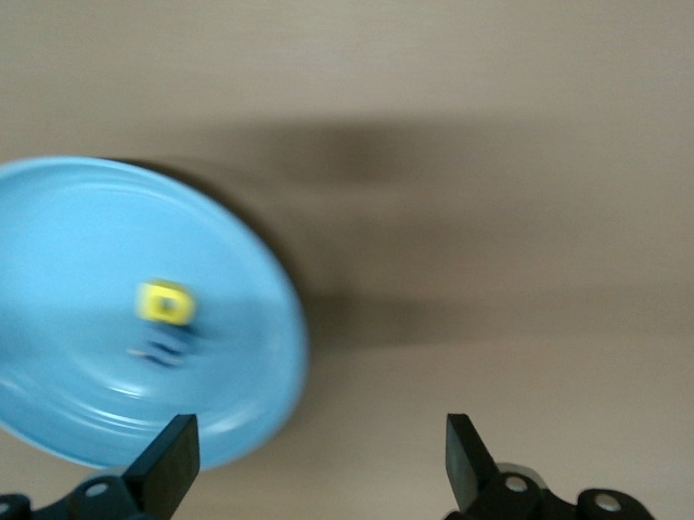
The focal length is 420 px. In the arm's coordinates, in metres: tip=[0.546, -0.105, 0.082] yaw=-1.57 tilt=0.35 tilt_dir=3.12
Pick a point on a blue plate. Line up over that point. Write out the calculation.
Blue plate: at (98, 371)
Spot straight below the gripper: (333, 304)
Gap right in the picture ≈ -0.146 m
Gap up in the picture ≈ -0.040 m
Picture right, in the arm's axes = (cos(yaw), sin(yaw)) = (cos(-1.57), sin(-1.57)) = (0.001, -1.000)
Picture up, in the arm's axes = (-sin(yaw), cos(yaw)) = (1.000, 0.001)
Move = gap right × picture right + gap up × picture up = -0.146 × (0.001, -1.000) + (-0.040) × (1.000, 0.001) = (-0.040, 0.146) m
Target = tip + move = (0.546, -0.105) + (-0.040, 0.146) = (0.506, 0.041) m
Distance to move = √((-0.040)² + 0.146²) = 0.151 m
Lined up to begin with (within 0.02 m)? 0.151 ≥ 0.02, so no
